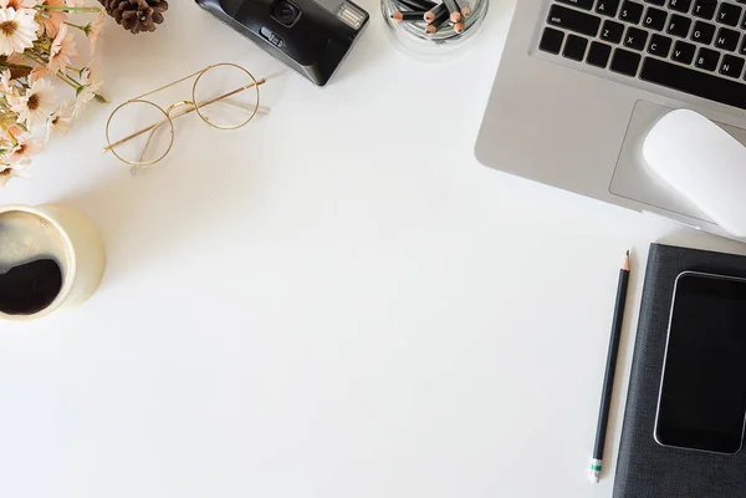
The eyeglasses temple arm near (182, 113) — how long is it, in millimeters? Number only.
144
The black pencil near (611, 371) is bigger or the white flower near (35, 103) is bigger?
black pencil
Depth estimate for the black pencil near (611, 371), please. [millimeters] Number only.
950
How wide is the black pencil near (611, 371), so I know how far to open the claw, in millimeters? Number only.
6
